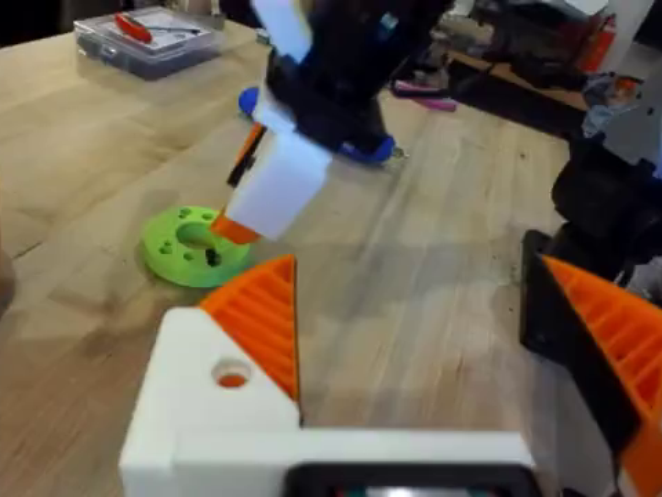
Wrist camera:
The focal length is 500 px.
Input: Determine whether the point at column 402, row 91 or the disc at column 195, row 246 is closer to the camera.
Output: The disc at column 195, row 246.
